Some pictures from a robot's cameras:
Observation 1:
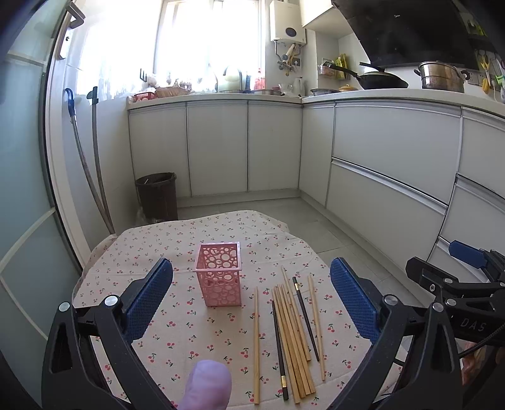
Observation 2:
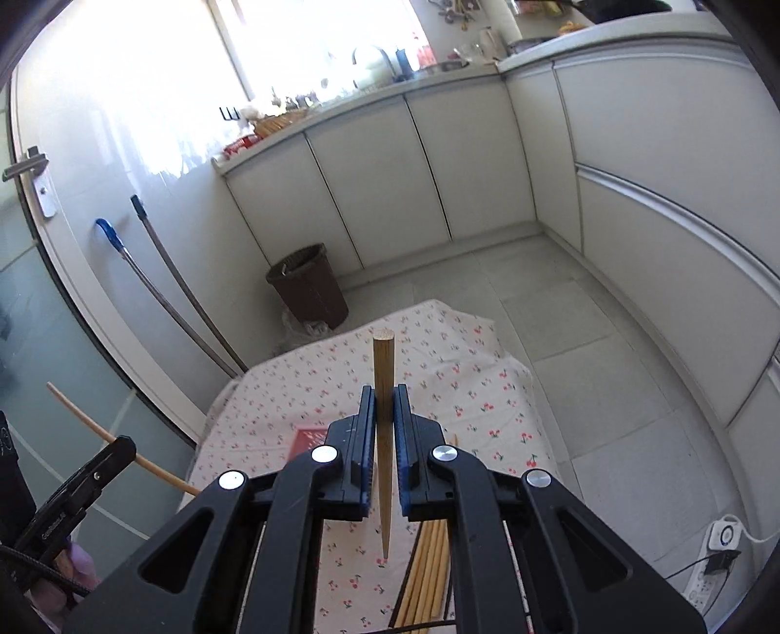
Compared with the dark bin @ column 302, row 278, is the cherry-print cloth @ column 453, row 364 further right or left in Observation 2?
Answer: Right
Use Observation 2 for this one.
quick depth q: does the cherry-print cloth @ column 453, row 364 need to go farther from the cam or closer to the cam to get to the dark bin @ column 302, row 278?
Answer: Farther
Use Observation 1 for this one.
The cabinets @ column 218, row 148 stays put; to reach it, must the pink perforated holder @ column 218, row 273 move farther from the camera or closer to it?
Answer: Farther
